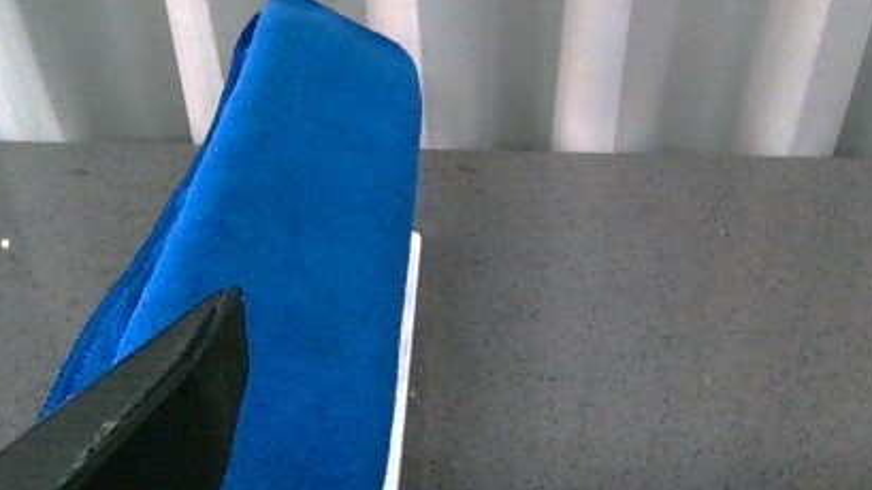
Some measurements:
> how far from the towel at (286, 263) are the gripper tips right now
Around 22.7 centimetres
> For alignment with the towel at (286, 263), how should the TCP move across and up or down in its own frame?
Left by 9.0 centimetres; down by 12.1 centimetres
